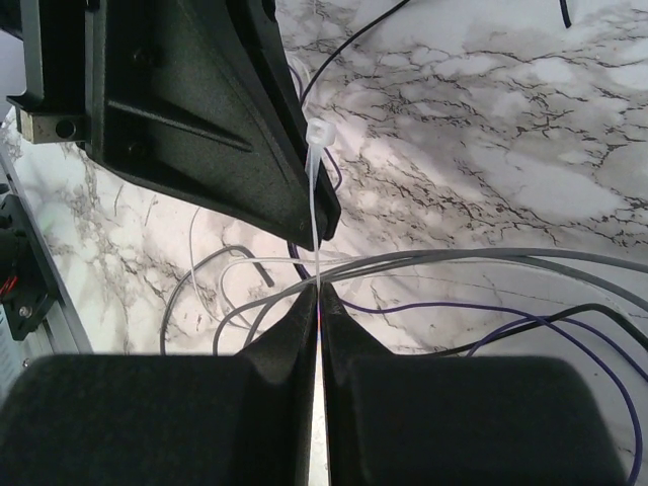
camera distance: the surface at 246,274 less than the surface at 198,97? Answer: no
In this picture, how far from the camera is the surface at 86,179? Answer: 414 millimetres
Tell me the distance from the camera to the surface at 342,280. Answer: 235 millimetres
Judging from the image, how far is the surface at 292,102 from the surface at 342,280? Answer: 127 millimetres
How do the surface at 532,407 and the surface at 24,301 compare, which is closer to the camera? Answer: the surface at 532,407
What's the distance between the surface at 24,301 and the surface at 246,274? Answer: 281 millimetres
